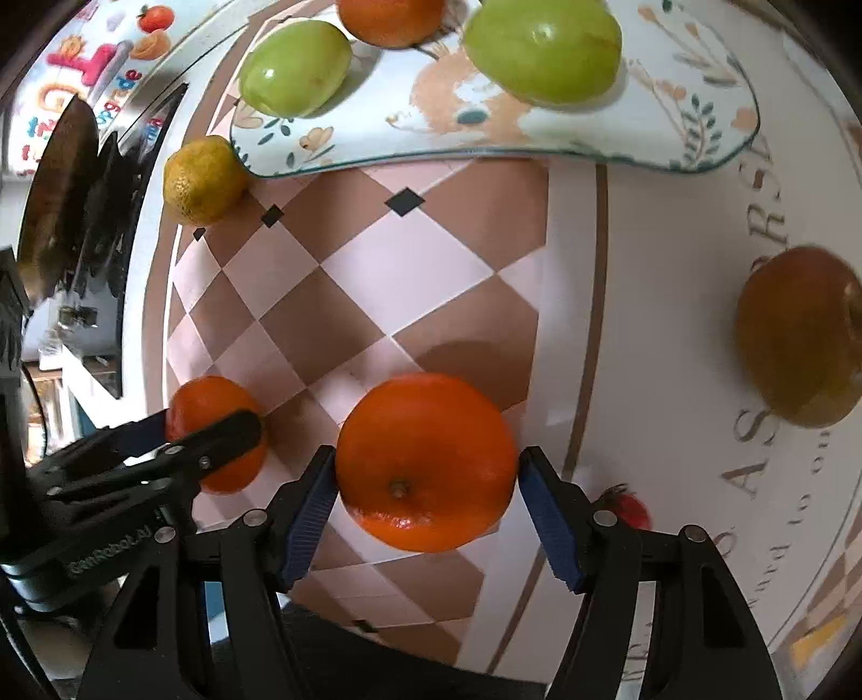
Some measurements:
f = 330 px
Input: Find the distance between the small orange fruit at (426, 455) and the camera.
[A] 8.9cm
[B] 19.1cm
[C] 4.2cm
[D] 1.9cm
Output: A
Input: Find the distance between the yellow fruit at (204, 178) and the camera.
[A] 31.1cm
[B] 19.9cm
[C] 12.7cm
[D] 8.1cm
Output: C
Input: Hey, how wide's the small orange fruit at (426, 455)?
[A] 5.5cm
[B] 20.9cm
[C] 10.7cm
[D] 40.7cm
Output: A
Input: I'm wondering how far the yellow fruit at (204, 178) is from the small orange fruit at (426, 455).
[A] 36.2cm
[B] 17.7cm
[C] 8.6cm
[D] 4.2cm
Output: B
